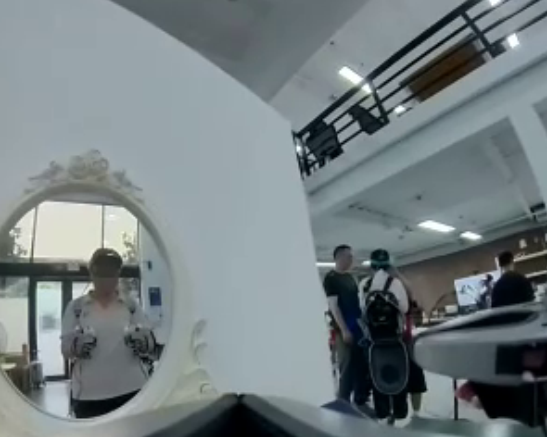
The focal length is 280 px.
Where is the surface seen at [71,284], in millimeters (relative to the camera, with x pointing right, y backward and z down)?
(-462, -529, 144)

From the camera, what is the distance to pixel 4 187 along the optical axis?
0.466 metres

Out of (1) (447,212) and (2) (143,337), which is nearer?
(2) (143,337)

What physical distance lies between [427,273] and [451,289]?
2.086 ft

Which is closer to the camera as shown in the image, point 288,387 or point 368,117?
point 288,387

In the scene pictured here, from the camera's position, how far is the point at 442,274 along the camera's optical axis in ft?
17.641

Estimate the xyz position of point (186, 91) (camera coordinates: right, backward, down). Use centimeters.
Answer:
(-29.5, -92.7, -45.6)

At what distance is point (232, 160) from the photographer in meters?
0.941

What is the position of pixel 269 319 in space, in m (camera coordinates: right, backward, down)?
(-0.007, -0.816, 0.307)

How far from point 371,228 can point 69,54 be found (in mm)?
4358

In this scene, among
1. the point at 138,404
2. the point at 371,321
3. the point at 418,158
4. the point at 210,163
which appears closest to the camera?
the point at 138,404

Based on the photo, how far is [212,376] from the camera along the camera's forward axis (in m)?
0.629

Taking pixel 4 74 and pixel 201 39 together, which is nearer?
pixel 4 74

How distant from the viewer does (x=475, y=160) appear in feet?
8.514

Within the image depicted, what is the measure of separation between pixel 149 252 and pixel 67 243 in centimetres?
20.2

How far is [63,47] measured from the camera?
0.678 metres

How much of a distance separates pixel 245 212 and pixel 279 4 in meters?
4.109

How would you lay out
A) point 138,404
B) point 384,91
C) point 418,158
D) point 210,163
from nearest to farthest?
point 138,404 → point 210,163 → point 418,158 → point 384,91

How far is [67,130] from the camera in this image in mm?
605

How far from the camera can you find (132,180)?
672 mm

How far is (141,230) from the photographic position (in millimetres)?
663

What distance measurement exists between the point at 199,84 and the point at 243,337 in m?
0.901

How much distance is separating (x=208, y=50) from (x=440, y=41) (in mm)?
3325
